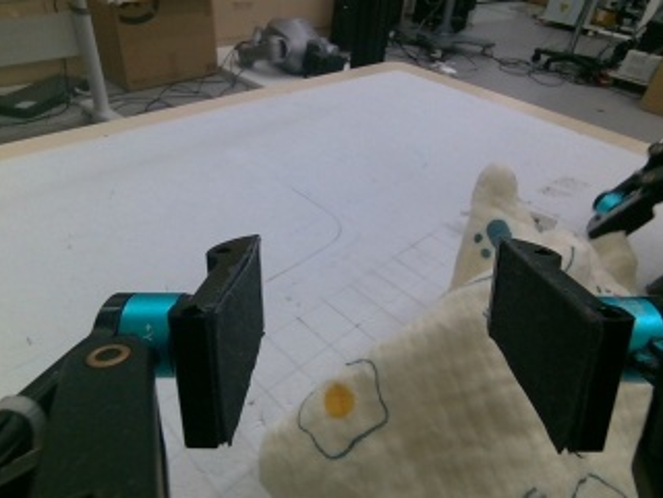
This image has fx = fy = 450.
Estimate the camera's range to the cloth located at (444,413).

roughly 15 cm

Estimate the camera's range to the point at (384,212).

roughly 32 cm

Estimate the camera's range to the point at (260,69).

roughly 251 cm

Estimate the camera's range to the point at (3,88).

roughly 206 cm

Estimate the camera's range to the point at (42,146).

roughly 36 cm

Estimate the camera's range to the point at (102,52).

roughly 217 cm

